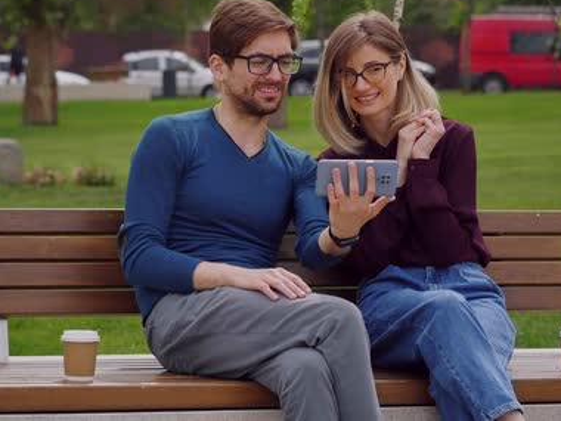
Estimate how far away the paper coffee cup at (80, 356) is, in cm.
488.7
